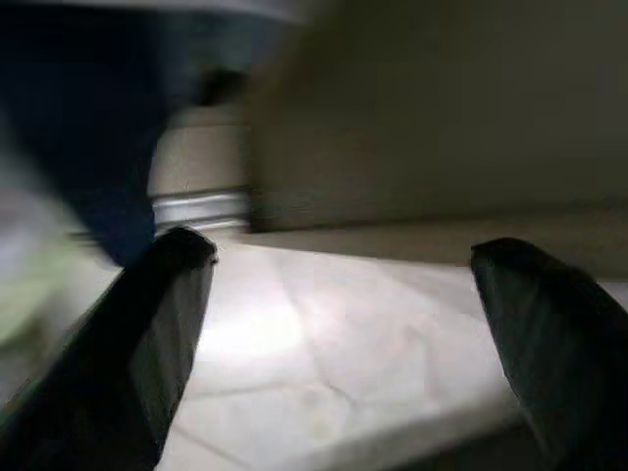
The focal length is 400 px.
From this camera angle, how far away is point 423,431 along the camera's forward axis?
0.86m

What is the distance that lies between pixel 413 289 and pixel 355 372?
208 mm

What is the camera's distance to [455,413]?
2.880ft

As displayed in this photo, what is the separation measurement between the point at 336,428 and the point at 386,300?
281 millimetres

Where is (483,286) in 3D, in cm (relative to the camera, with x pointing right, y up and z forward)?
(4.1, -1.3, 9.8)

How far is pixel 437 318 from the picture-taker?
0.84 metres

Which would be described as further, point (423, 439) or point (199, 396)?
point (423, 439)

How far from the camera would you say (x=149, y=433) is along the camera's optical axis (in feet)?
0.22

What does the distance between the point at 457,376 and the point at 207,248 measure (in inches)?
35.37

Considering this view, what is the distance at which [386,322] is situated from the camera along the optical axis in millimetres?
819

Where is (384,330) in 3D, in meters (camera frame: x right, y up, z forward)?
(0.144, -0.201, 0.818)

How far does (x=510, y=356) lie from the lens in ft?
0.28

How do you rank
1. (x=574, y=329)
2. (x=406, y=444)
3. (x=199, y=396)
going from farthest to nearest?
(x=406, y=444)
(x=199, y=396)
(x=574, y=329)

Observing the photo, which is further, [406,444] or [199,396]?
[406,444]

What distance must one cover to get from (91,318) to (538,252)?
83mm

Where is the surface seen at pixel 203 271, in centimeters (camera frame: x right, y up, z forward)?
(-2.6, -0.9, 9.3)

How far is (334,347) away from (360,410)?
15.7 cm

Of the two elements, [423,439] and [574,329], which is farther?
[423,439]

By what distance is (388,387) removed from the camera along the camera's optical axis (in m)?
0.84

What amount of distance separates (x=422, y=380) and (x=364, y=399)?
0.430 feet

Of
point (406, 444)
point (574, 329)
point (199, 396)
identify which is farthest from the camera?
point (406, 444)

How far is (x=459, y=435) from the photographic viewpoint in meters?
0.87

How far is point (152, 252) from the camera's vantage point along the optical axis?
7.8 cm
